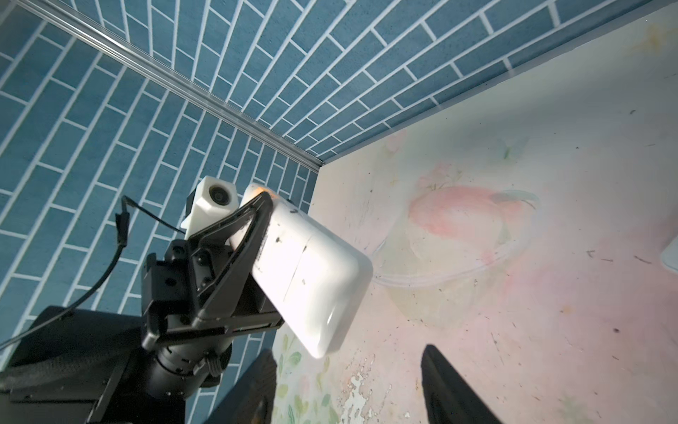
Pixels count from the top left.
Question: Compute the depth of point (446,131) in camera coordinates.
A. 0.410 m
B. 0.855 m
Answer: A

Question: I want to know how far point (85,243) is from the camera.
A. 0.482 m
B. 0.311 m
C. 0.746 m
D. 0.201 m
Answer: A

Question: If I'm looking through this camera, how far away is point (275,46)?
A. 0.753 m
B. 0.441 m
C. 0.259 m
D. 1.285 m
Answer: B

Question: From this vantage point, how far off is point (132,163)?
A. 0.244 m
B. 0.533 m
Answer: B

Question: What distance separates point (596,346) from the camera?
A. 0.733 m
B. 0.315 m
C. 0.480 m
D. 0.206 m
Answer: D

Question: How much distance separates the camera from point (468,21)?
A. 0.330 m
B. 0.169 m
Answer: A

Question: Depth of point (399,290) from the viewer?
A. 0.722 m
B. 0.381 m
Answer: B

Question: what's the real distance point (399,290) to point (596,346)
A. 0.427 m
B. 0.057 m
C. 0.219 m
D. 0.112 m
Answer: C

